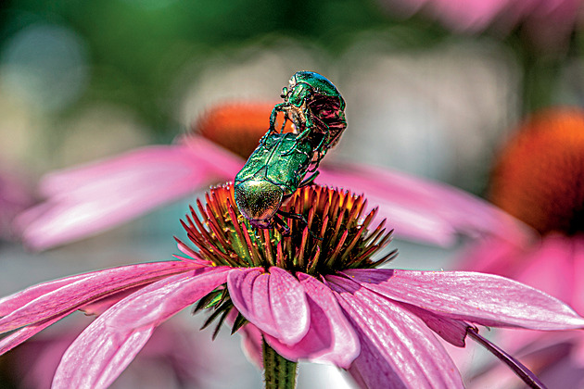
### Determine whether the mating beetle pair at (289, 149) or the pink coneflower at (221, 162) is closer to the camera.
mating beetle pair

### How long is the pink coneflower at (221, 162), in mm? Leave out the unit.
102

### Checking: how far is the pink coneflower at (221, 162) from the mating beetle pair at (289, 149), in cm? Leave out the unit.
8.6

